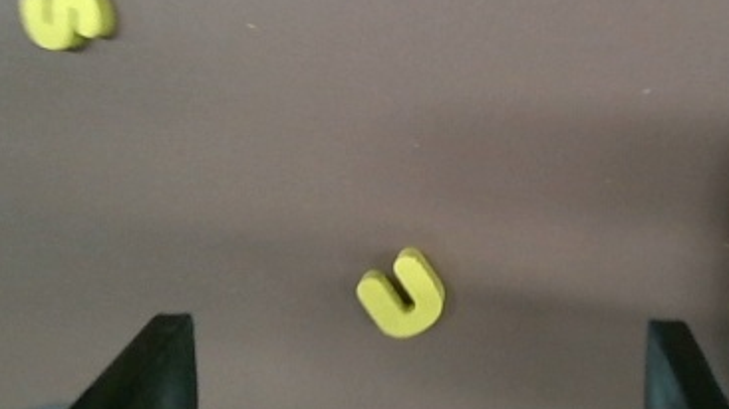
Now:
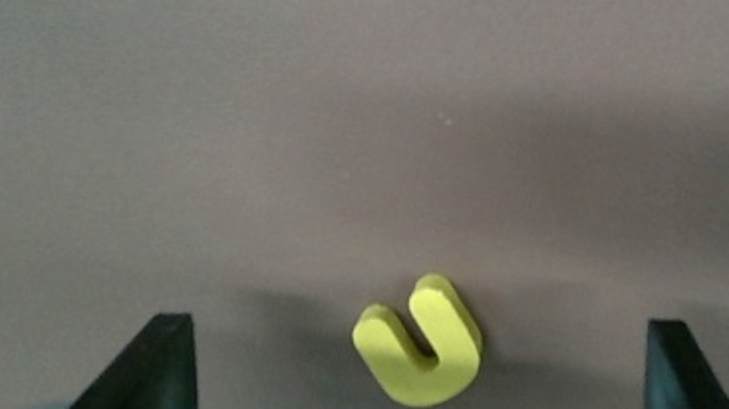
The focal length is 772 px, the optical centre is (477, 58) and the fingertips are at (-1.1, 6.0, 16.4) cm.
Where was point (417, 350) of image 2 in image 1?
[400, 299]
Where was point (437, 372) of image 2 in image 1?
[415, 313]
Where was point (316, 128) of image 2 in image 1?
[327, 152]
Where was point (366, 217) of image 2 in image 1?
[363, 210]
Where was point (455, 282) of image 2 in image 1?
[425, 252]
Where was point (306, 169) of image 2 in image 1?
[321, 180]
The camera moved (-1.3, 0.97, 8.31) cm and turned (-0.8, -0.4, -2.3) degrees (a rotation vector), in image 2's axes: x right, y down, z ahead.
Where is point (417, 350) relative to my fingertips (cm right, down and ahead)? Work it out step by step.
Match in image 1: (400, 299)
Lens distortion: small
With the camera's turn undone = (400, 299) rotated by (0.8, 0.4, 2.3) degrees = (396, 284)
Disparity in y = 284 - 350 = -66 px
Pixels from centre = 284 - 58 = 226 px
Depth = (focal length · move down - pixels from centre · move ahead) / disparity = (772 · 0.97 - 226 · 8.31) / (-66) = (748.84 - 1878.06) / (-66) = -1129.22 / (-66) = 17.1 cm
Right of the camera = (x - centre x) · depth / focal length = (417 - 477) · 17.1 / 772 = -1.3 cm
Down from the camera = (y - centre y) · depth / focal length = (350 - 58) · 17.1 / 772 = 6.5 cm
Offset = (right, down, depth) - fingertips = (-1.3, 6.5, 17.1) - (-1.1, 6.0, 16.4) = (-0.2, 0.5, 0.7) cm
Would the fingertips close on that exact spot? maybe
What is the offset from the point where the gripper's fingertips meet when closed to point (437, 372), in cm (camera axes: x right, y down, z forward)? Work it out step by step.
Match in image 1: (415, 313)
Lens distortion: small
With the camera's turn undone = (415, 313) rotated by (0.8, 0.4, 2.3) degrees = (411, 298)
Disparity in y = 298 - 372 = -74 px
Pixels from centre = 298 - 58 = 240 px
Depth = (focal length · move down - pixels from centre · move ahead) / disparity = (772 · 0.97 - 240 · 8.31) / (-74) = (748.84 - 1994.4) / (-74) = -1245.56 / (-74) = 16.8 cm
Right of the camera = (x - centre x) · depth / focal length = (437 - 477) · 16.8 / 772 = -0.9 cm
Down from the camera = (y - centre y) · depth / focal length = (372 - 58) · 16.8 / 772 = 6.8 cm
Offset = (right, down, depth) - fingertips = (-0.9, 6.8, 16.8) - (-1.1, 6.0, 16.4) = (0.2, 0.8, 0.4) cm
Would the fingertips close on that exact spot? yes
